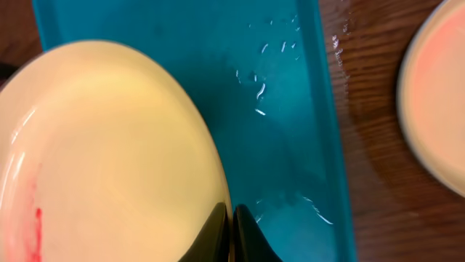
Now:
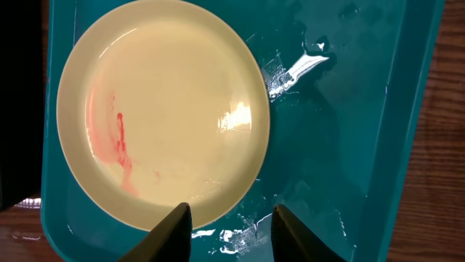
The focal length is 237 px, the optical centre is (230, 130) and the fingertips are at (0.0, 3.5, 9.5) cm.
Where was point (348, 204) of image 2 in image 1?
[314, 192]
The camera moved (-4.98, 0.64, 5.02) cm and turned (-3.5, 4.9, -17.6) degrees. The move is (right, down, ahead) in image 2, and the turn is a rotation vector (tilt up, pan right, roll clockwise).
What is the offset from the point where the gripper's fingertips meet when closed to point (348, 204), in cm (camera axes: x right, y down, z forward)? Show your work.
Match in image 1: (314, 192)
Lens distortion: small
Corrected for the turn = (314, 192) rotated by (3.5, -4.9, 17.6) degrees = (272, 194)
Disparity in x = 272 - 348 = -76 px
Pixels from centre = 272 - 230 = 42 px
Depth = (focal length * move right - pixels from centre * move ahead) / disparity = (237 * (-4.98) - 42 * 5.02) / (-76) = (-1180.26 - 210.84) / (-76) = -1391.1 / (-76) = 18.3 cm
Right of the camera = (x - centre x) * depth / focal length = (348 - 230) * 18.3 / 237 = 9.1 cm
Down from the camera = (y - centre y) * depth / focal length = (204 - 130) * 18.3 / 237 = 5.7 cm
From the fingertips = (right, down, depth) - fingertips = (9.1, 5.7, 18.3) - (0.0, 3.5, 9.5) = (9.1, 2.2, 8.8) cm
If I closed now, would that point be between the fingertips? no
